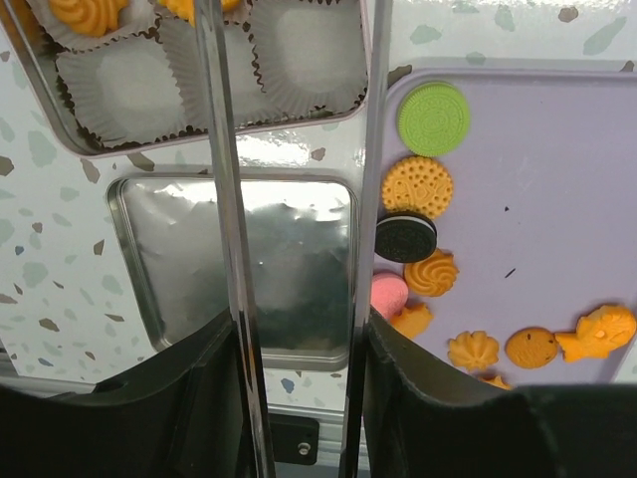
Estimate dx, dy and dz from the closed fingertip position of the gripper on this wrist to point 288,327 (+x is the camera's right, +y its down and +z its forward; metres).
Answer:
(-0.024, 0.051, 0.196)

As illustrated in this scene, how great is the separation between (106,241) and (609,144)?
0.374 m

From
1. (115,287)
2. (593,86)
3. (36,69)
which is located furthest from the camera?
(115,287)

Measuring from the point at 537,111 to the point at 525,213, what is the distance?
0.070 metres

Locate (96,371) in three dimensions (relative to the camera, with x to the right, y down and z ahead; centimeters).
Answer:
(-23.7, 13.4, 39.8)

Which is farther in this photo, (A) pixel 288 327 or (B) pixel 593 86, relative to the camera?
(A) pixel 288 327

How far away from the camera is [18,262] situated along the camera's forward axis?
33.5 centimetres

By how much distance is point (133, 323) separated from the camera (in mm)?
360

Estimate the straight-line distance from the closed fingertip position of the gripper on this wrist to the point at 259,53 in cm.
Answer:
14.7

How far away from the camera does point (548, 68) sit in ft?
0.752

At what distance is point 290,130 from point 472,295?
190mm

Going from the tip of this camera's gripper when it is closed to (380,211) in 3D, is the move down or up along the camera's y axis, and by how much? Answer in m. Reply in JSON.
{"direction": "up", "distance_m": 0.046}

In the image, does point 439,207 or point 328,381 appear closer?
point 439,207

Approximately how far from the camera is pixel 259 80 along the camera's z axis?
21.4 centimetres

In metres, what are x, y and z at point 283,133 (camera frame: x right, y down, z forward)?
(-0.028, -0.073, 0.262)

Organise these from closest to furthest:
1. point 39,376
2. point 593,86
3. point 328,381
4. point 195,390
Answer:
1. point 195,390
2. point 593,86
3. point 328,381
4. point 39,376

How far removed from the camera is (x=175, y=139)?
22.2 cm

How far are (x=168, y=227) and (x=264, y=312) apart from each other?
10.6 centimetres

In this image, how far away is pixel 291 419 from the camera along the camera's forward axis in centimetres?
40.5

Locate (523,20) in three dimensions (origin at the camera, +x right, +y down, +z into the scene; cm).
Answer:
(11.3, -12.7, 21.9)

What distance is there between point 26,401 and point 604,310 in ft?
1.181

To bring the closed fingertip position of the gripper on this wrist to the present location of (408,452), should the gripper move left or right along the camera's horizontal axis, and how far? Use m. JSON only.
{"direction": "right", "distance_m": 0.021}

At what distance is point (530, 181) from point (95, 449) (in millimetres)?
280

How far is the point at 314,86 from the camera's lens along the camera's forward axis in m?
0.238

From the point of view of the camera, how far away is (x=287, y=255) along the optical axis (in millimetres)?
308

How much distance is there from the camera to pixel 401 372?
79 millimetres

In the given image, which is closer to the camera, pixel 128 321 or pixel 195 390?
pixel 195 390
